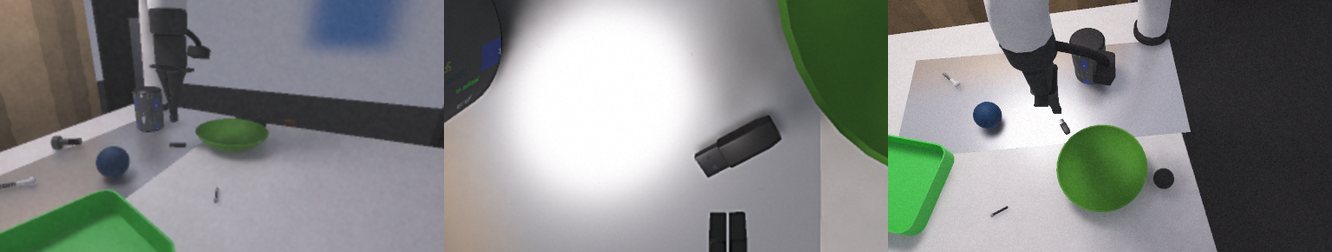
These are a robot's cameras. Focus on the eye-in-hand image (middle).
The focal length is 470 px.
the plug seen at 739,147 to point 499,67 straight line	0.118 meters
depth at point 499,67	0.212 meters
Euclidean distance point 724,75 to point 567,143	0.083 meters
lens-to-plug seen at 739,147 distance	0.201 meters
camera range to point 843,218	0.218 meters
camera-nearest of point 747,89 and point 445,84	Point 445,84
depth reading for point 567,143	0.222 meters
